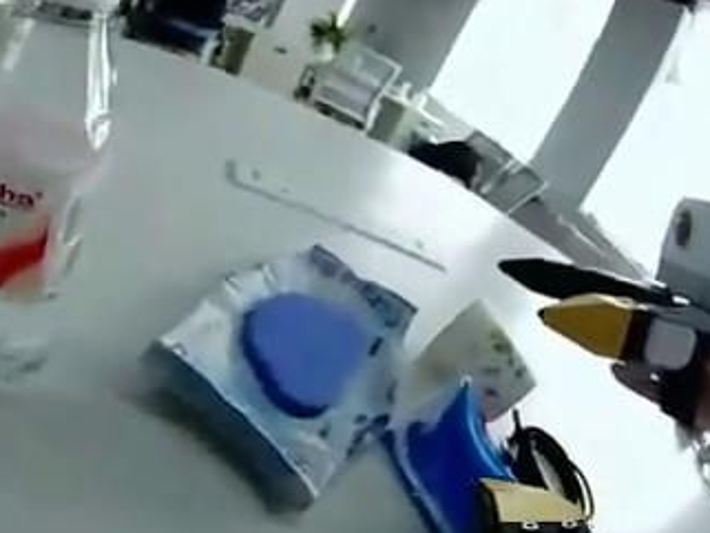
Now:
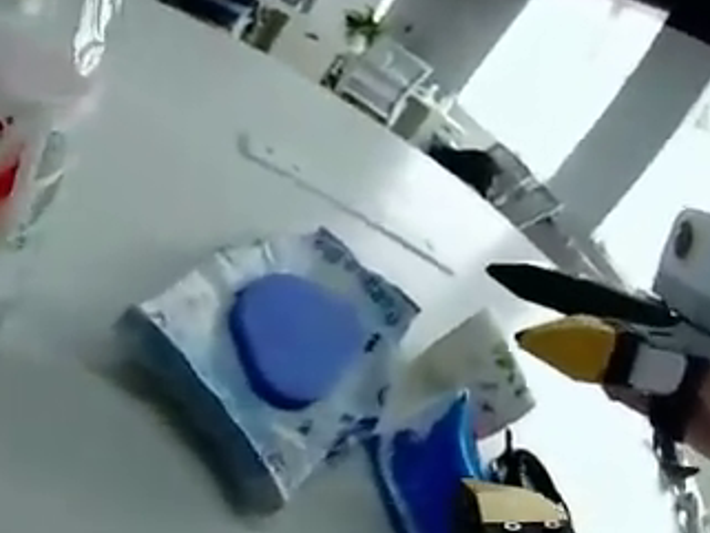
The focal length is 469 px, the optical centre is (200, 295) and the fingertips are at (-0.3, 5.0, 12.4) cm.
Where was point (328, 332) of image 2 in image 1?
[334, 342]
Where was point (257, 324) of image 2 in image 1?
[268, 341]
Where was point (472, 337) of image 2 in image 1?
[468, 327]
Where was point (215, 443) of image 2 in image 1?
[245, 454]
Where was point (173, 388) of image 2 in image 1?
[201, 409]
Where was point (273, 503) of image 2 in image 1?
[303, 501]
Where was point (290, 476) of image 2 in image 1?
[317, 476]
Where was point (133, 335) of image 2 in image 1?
[160, 366]
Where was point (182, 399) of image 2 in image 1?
[210, 418]
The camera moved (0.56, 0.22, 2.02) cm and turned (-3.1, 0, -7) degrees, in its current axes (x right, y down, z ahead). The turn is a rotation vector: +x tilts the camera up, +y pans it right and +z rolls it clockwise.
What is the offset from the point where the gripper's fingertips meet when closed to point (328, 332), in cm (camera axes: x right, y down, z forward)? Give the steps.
Same point in image 1: (334, 342)
Lens distortion: small
Without the rotation = (334, 342) rotated by (3.1, 0, 7) degrees = (328, 332)
Shift in x = 328 − 328 = 0 px, too small to triangulate
Depth by eye ≈ 27.2 cm
Right of the camera ≈ 7.6 cm
Down from the camera ≈ 2.2 cm
From the fingertips = (right, down, depth) − fingertips = (7.6, 2.2, 27.2) − (-0.3, 5.0, 12.4) = (7.9, -2.8, 14.8) cm
If I closed now, would that point be between the fingertips? no
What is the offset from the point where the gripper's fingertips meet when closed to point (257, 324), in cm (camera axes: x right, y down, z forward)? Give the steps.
Same point in image 1: (268, 341)
Lens distortion: small
Without the rotation = (268, 341) rotated by (3.1, 0, 7) degrees = (263, 323)
Shift in x = 263 − 257 = 6 px, too small to triangulate
Depth by eye ≈ 24.4 cm
Right of the camera = (x − centre x) × depth / focal length = (257 − 200) × 24.4 / 469 = 3.0 cm
Down from the camera = (y − centre y) × depth / focal length = (324 − 295) × 24.4 / 469 = 1.5 cm
From the fingertips = (right, down, depth) − fingertips = (3.0, 1.5, 24.4) − (-0.3, 5.0, 12.4) = (3.3, -3.5, 12.0) cm
If I closed now, would that point be between the fingertips? no
